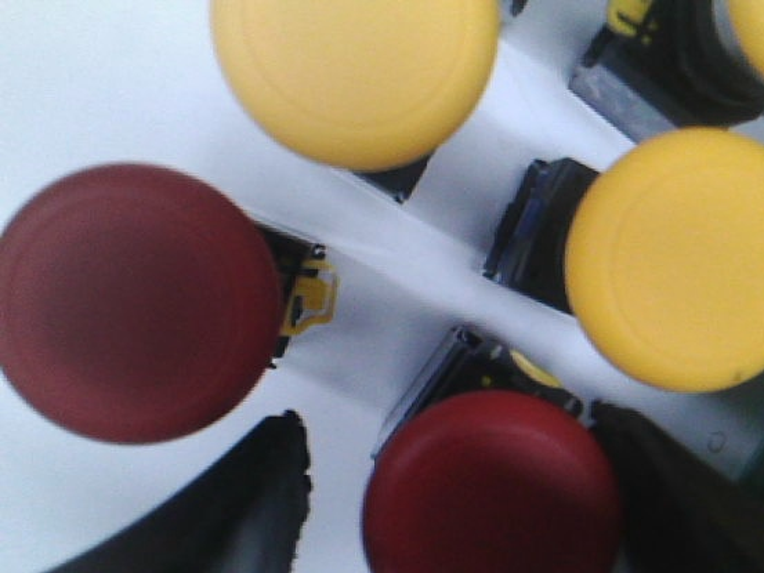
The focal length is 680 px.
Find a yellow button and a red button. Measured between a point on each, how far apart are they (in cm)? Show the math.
Yellow button: at (695, 251), depth ≈ 9.7 cm
Red button: at (140, 289), depth ≈ 8.9 cm
Gap in the image plane ≈ 7.6 cm
Depth gap = 9.7 − 8.9 = 0.8 cm
Total distance = √(gap in the image plane² + depth gap²) = √(7.6² + 0.8²) = 7.6 cm
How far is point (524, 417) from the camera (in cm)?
9.9
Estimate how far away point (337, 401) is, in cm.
17.0
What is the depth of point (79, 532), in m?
0.166
